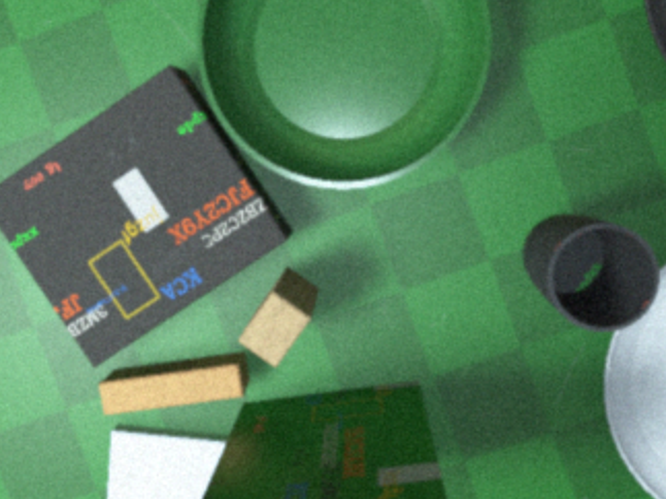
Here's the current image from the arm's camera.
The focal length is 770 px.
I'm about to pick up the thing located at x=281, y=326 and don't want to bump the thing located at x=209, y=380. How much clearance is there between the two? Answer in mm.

21

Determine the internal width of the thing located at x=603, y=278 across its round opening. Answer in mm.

38

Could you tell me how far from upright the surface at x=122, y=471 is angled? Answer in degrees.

89

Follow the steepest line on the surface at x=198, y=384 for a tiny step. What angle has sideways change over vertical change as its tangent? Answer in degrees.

90

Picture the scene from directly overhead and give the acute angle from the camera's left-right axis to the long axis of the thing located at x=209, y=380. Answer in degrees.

9

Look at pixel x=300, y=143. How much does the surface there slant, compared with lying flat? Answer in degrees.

35

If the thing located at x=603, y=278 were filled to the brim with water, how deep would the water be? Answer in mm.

56

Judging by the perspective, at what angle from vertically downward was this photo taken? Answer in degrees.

9

